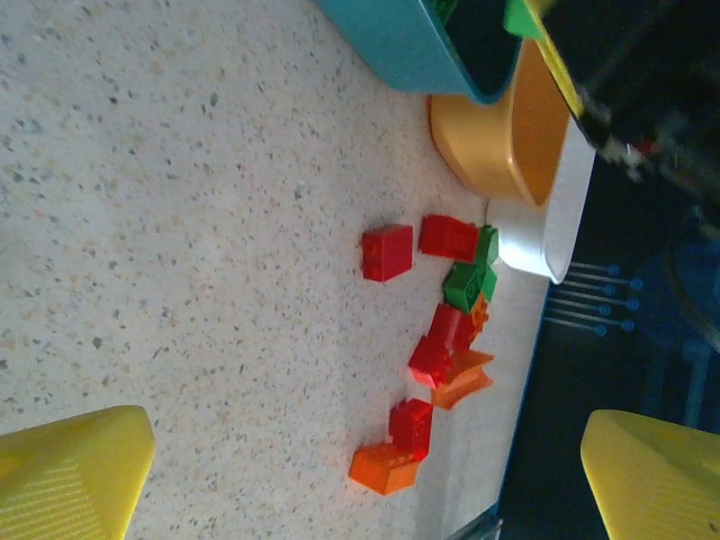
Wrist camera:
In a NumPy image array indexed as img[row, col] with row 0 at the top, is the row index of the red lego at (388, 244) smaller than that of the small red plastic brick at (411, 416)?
Yes
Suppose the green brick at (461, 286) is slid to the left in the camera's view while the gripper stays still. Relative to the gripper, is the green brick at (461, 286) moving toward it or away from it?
Toward it
